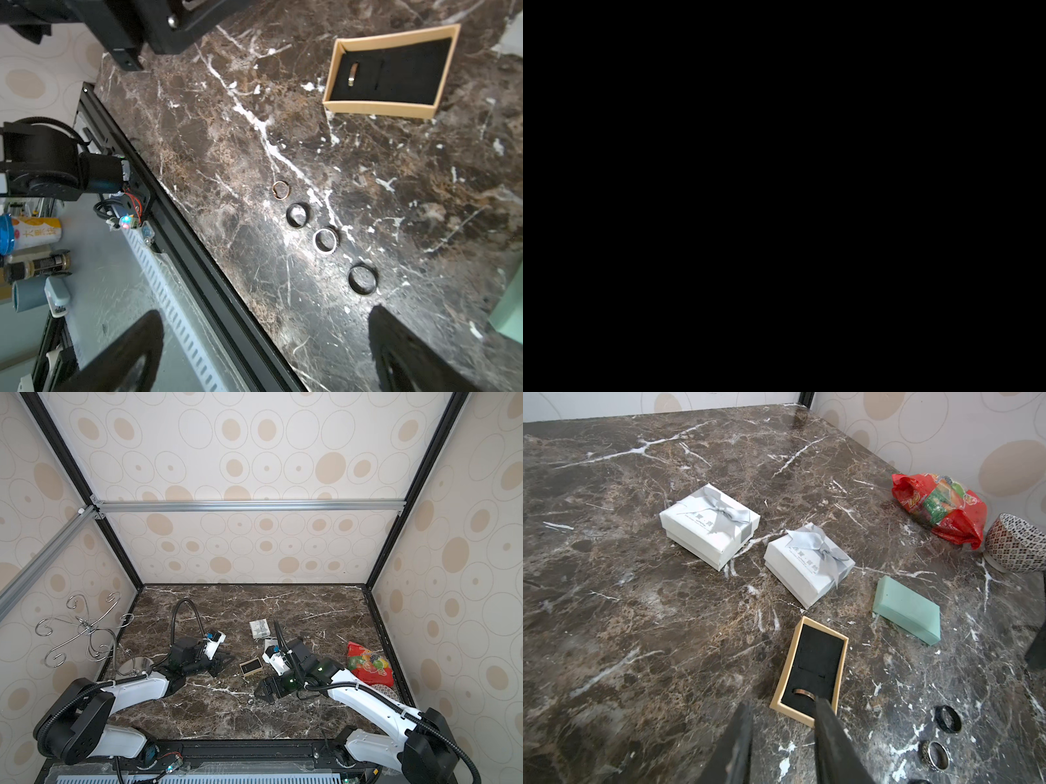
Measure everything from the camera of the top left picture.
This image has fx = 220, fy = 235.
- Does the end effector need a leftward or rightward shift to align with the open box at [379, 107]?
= right
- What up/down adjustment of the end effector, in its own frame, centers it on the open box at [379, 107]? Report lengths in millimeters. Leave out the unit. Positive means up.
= 69
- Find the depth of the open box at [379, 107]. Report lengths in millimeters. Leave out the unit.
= 162
